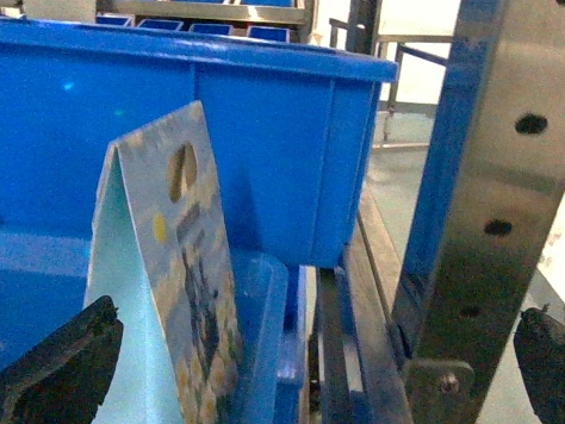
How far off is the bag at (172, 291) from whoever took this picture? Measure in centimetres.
Approximately 18.4cm.
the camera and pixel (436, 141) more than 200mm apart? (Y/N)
Y
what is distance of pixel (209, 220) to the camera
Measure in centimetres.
24.6cm.
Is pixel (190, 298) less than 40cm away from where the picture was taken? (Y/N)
Y
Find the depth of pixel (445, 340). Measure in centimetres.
25.7cm, roughly.
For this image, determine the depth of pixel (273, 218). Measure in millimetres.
Looks like 376mm.
